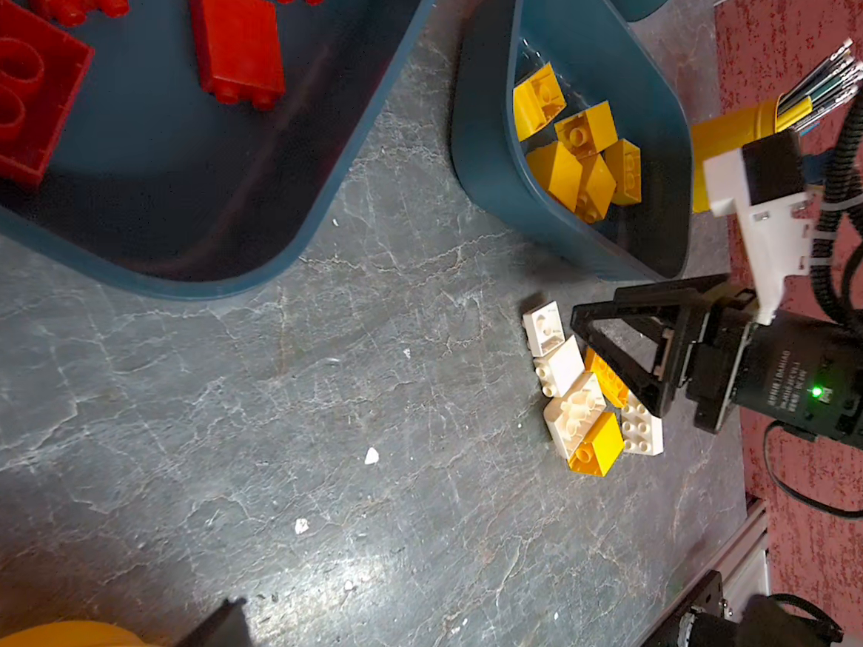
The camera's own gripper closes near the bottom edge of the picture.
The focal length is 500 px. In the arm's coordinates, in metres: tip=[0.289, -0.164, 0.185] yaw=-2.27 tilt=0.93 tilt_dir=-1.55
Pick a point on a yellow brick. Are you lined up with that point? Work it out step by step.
Yellow brick: pixel (601, 448)
Where the gripper would land if it went straight down: (198, 496)
Error right in the image ≈ 0.273 m
Error up in the image ≈ 0.001 m
Image right, in the arm's axes = (cos(yaw), sin(yaw)) = (cos(-2.27), sin(-2.27)) = (-0.644, -0.765)
Image up, in the arm's axes = (-sin(yaw), cos(yaw)) = (0.765, -0.644)
Move = error right * image right + error up * image up = 0.273 * (-0.644, -0.765) + 0.001 * (0.765, -0.644) = (-0.175, -0.209) m
Goal = tip + move = (0.289, -0.164) + (-0.175, -0.209) = (0.114, -0.373) m
Length of the move = sqrt((-0.175)^2 + (-0.209)^2) = 0.273 m
Lined up (within 0.02 m)? 0.273 >= 0.02, so no
